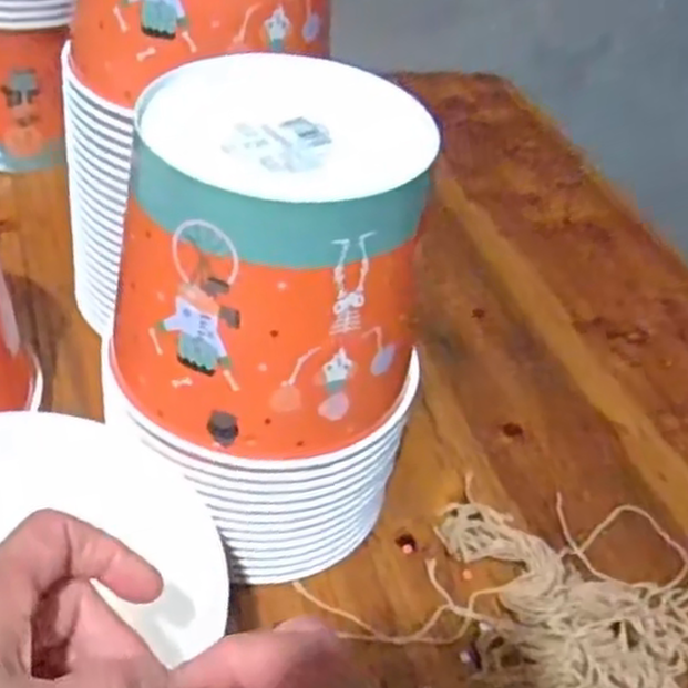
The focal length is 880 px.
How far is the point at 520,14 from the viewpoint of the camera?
1.065 meters

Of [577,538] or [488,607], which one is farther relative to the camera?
[577,538]

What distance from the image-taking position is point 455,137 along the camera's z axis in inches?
34.19

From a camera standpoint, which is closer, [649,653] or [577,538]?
[649,653]

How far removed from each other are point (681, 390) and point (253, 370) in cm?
39.1

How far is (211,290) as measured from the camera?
366 millimetres

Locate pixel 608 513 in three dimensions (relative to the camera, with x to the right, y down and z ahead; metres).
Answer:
(0.156, 0.102, 0.548)

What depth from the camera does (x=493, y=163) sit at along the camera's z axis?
33.47 inches

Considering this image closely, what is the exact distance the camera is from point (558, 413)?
2.005ft

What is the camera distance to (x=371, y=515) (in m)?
0.496

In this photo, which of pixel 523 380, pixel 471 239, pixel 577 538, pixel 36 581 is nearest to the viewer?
pixel 36 581

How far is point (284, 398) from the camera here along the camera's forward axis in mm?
394

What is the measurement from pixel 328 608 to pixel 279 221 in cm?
22.7

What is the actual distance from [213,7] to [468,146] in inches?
17.73

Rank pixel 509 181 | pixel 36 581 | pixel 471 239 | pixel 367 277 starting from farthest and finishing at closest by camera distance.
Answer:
pixel 509 181 → pixel 471 239 → pixel 367 277 → pixel 36 581

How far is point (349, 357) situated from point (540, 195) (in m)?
0.483

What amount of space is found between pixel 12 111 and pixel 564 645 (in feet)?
1.884

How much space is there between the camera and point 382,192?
1.148 ft

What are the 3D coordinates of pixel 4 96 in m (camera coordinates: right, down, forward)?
(-0.278, -0.203, 0.700)

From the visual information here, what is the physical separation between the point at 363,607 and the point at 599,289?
14.60 inches

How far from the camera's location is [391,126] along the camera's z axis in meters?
0.402

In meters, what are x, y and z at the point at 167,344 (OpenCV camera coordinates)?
(-0.080, 0.000, 0.392)

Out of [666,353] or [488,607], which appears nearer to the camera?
[488,607]
